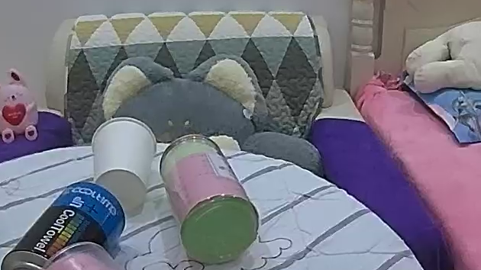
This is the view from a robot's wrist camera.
<question>Which side of the white paper cup would I tap, left or right as seen in the image, to move it closer to the green lid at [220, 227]?</question>
<answer>left</answer>
<question>In OpenGL-style texture coordinates with v = 0 at the bottom of the image, which has the greater v, the white paper cup or the green lid?</question>
<answer>the white paper cup</answer>
<question>If things can only be pushed leftward in the camera's view, which of the green lid or the white paper cup should be pushed to widen the gap between them?</question>
<answer>the white paper cup</answer>
